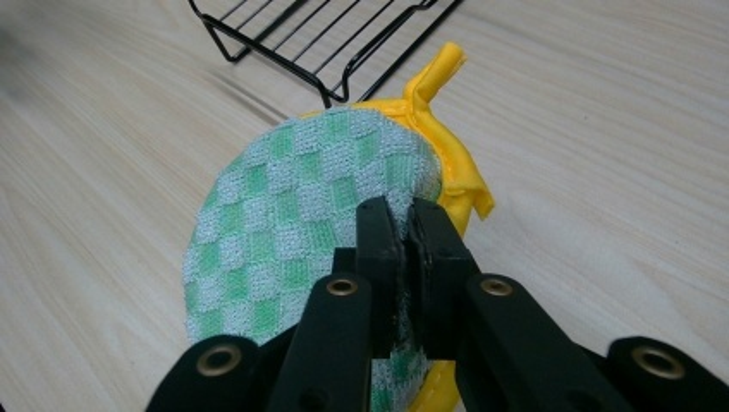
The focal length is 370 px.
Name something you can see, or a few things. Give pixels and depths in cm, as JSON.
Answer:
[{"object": "pot holder", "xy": [293, 224], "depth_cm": 13.0}]

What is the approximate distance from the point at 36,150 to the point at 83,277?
0.119 m

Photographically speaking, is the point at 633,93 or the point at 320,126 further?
the point at 633,93

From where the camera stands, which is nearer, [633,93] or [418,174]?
[418,174]

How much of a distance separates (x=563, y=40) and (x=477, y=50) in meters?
0.057

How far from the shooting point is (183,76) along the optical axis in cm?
28.2

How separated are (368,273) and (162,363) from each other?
17.3 cm

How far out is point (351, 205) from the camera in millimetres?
119

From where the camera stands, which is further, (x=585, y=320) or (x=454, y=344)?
(x=585, y=320)

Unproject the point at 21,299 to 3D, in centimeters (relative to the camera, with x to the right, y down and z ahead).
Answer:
(-20.5, 5.6, 22.2)

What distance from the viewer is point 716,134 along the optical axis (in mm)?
206

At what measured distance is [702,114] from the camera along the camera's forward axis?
213 mm

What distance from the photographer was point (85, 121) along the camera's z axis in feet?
0.908

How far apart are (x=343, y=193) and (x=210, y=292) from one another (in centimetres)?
6.5

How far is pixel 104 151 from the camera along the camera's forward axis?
0.858ft

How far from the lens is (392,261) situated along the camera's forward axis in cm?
7.8

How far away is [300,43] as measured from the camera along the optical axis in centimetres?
27.9

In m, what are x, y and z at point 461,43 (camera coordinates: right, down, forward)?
(0.069, -0.114, 0.259)
